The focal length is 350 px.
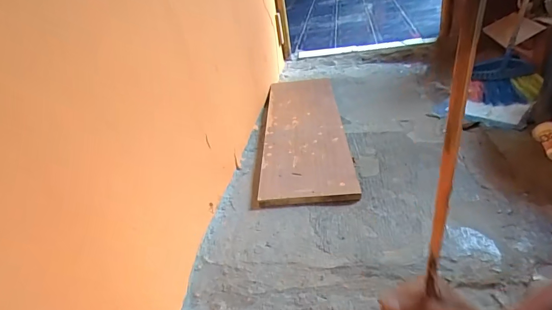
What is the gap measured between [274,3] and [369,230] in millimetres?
1075

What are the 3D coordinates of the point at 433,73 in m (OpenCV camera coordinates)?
(0.687, -0.355, 1.519)

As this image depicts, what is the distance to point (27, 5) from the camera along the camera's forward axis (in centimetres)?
98.5

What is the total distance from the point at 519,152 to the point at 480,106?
300mm

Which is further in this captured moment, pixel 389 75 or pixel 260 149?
pixel 389 75

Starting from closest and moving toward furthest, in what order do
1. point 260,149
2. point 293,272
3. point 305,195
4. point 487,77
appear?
point 293,272, point 305,195, point 260,149, point 487,77

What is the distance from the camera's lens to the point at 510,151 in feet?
3.102

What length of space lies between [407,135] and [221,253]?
664 mm

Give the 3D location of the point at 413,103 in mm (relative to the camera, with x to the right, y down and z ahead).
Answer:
(496, -187, 1255)

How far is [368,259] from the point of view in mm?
667

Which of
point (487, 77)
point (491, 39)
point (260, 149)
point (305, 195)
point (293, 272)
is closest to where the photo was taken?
point (293, 272)

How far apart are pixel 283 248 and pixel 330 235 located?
10.3cm

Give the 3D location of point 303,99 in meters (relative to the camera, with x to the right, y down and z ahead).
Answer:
(0.100, -0.204, 1.272)

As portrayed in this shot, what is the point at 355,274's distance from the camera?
0.649 m

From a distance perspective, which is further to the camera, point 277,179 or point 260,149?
point 260,149

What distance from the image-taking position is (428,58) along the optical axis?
5.374 ft

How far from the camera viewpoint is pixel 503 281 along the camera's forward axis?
0.615 m

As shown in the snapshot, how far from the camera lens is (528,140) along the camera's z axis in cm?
97.2

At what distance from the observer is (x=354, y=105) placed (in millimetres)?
1271

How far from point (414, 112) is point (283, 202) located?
622 mm

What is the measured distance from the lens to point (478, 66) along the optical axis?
1262mm

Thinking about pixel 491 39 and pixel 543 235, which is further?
pixel 491 39

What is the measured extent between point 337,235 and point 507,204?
1.267 ft
